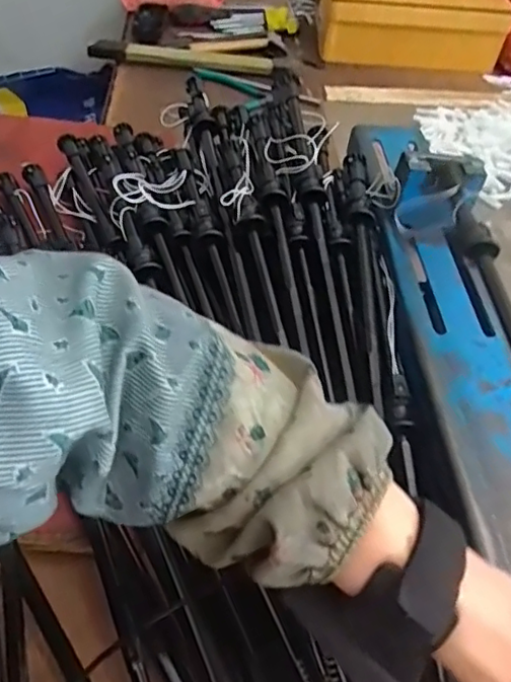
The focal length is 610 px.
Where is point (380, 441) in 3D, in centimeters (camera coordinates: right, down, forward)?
(5.3, 4.3, 27.1)

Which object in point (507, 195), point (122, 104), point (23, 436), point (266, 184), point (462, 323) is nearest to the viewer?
point (23, 436)

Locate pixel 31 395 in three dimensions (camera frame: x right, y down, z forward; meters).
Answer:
(-0.071, 0.017, 0.190)

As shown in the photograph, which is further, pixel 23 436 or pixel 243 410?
pixel 243 410

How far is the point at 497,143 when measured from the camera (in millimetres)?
808

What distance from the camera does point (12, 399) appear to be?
0.619 feet

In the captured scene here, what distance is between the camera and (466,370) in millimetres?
476

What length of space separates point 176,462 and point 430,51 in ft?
3.076

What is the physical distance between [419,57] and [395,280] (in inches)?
24.02

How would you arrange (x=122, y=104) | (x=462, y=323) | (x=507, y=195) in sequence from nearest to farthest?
1. (x=462, y=323)
2. (x=507, y=195)
3. (x=122, y=104)

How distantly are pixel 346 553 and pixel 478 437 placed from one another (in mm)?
219

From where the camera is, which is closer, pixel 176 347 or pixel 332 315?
pixel 176 347

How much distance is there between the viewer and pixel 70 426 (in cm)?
19.5

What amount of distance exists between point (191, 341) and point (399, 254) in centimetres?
35.6

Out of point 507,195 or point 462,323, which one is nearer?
point 462,323

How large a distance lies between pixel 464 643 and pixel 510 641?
0.058 ft

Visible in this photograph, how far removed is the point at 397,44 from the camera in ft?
3.178

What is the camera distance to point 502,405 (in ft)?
1.508

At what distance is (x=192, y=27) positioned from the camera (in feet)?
3.360

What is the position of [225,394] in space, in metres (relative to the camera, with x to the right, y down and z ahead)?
(-0.012, 0.021, 0.246)

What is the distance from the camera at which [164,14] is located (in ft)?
3.281

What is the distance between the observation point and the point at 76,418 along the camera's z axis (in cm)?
19.7

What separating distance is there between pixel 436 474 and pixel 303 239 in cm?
23.4
